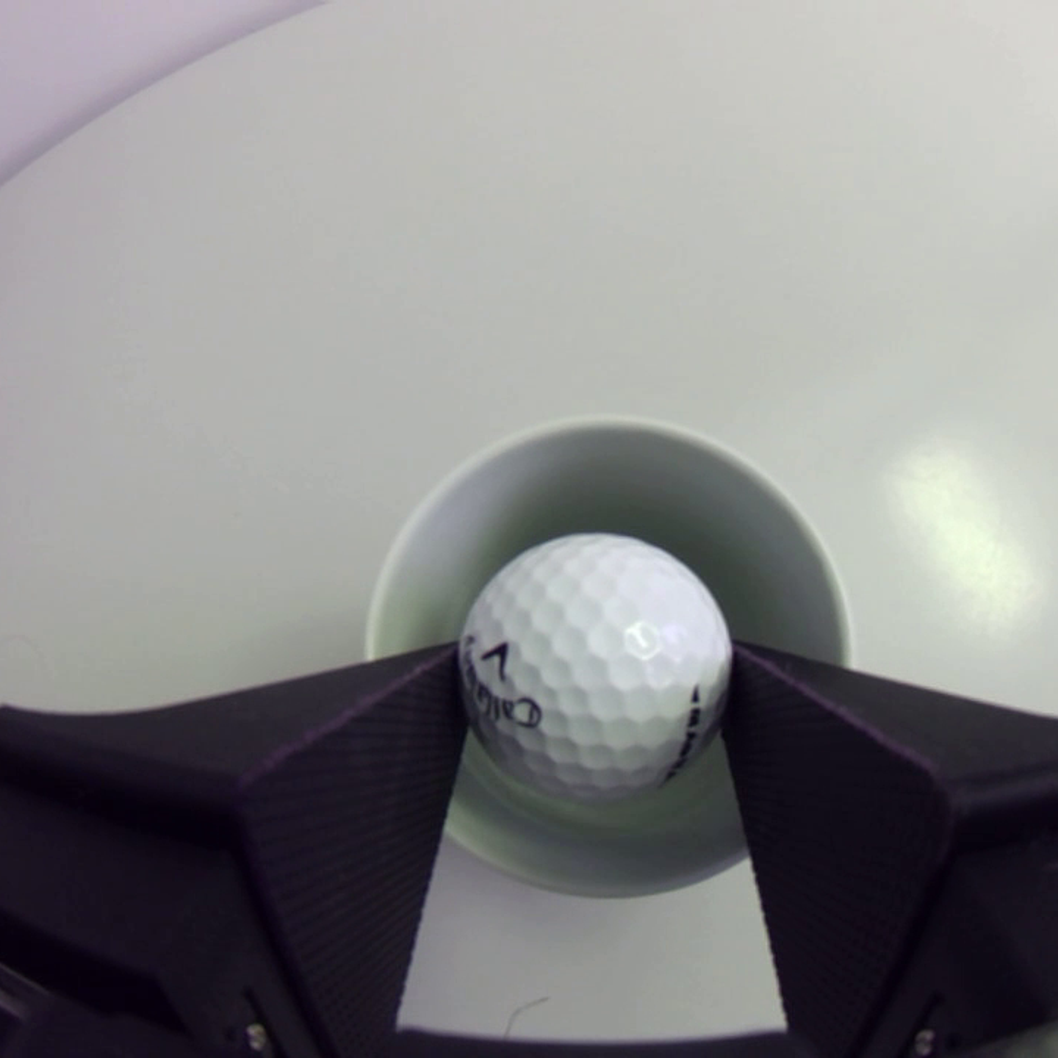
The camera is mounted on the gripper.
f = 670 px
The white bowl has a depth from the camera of 0.152m.
